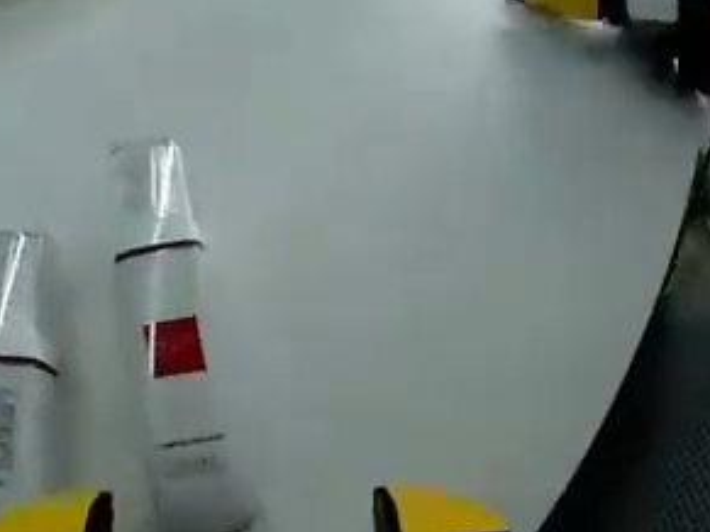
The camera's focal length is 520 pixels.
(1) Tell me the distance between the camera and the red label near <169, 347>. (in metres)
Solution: 0.129
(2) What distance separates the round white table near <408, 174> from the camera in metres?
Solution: 0.205
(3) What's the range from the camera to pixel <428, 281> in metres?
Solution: 0.188
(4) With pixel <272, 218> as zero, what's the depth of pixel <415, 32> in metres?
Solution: 0.063
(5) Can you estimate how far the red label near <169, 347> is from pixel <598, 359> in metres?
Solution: 0.167
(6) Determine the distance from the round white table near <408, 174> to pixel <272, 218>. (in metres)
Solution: 0.060
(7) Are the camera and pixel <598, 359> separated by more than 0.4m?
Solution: No.
